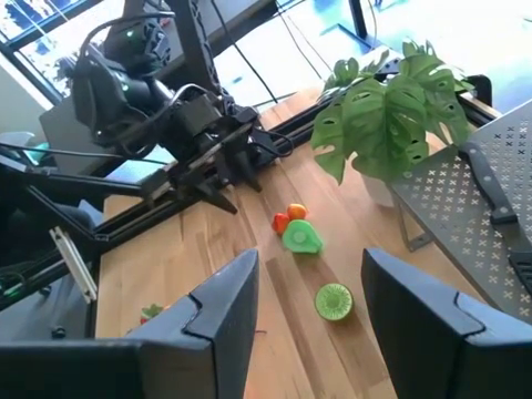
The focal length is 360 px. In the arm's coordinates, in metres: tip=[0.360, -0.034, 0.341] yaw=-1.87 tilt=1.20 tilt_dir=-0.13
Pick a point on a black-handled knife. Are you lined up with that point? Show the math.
Black-handled knife: at (507, 232)
Going straight down, the gripper lands: below the picture
Error right in the picture ≈ 0.109 m
Error up in the picture ≈ 0.136 m
Picture right, in the arm's axes = (cos(yaw), sin(yaw)) = (cos(-1.87), sin(-1.87)) = (-0.295, -0.956)
Picture up, in the arm's axes = (-sin(yaw), cos(yaw)) = (0.956, -0.295)
Move = error right × picture right + error up × picture up = 0.109 × (-0.295, -0.956) + 0.136 × (0.956, -0.295) = (0.098, -0.144) m
New position = tip + move = (0.360, -0.034) + (0.098, -0.144) = (0.458, -0.178) m
Length of the move = √(0.098² + (-0.144)²) = 0.174 m
Lined up (within 0.02 m)? 0.174 ≥ 0.02, so no
